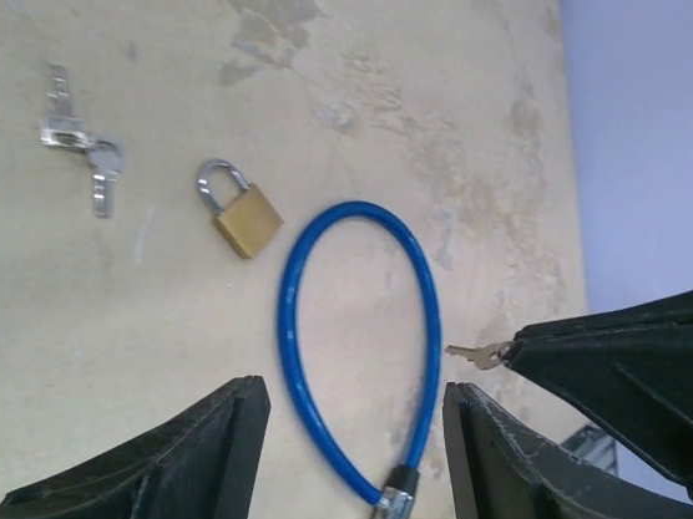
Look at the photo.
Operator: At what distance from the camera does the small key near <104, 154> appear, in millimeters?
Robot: 269 mm
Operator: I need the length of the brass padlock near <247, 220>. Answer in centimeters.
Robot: 5.8 cm
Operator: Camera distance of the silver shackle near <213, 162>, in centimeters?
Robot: 31.7 cm
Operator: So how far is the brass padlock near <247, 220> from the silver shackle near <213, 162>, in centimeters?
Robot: 3.9 cm
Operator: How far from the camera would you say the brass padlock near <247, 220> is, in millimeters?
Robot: 321 mm
